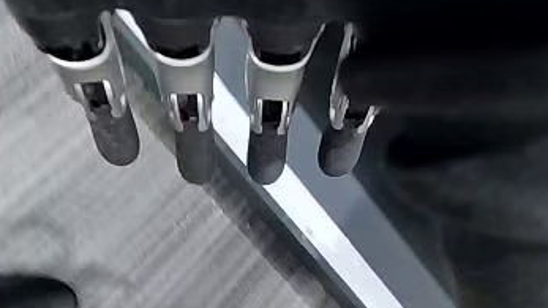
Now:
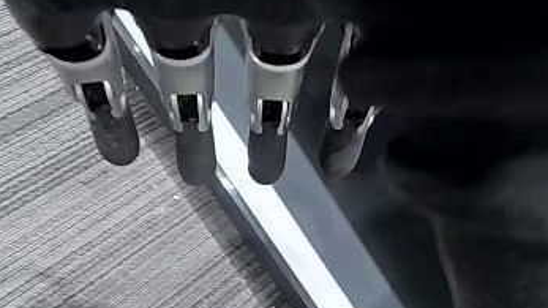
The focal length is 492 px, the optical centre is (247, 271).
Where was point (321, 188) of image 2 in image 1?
hidden
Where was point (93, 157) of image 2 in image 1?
[33, 85]
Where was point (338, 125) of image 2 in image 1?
on the gripper
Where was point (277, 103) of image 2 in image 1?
on the gripper
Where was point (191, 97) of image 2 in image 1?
on the gripper
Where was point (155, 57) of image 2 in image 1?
on the gripper
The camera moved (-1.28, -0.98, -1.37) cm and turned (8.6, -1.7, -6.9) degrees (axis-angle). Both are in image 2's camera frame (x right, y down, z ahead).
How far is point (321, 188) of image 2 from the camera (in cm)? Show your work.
Match in image 1: hidden, so can't triangulate
Estimated depth ≈ 56.3 cm
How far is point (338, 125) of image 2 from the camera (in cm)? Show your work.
Match in image 1: it moves with the camera, so can't triangulate
Estimated depth ≈ 15.2 cm
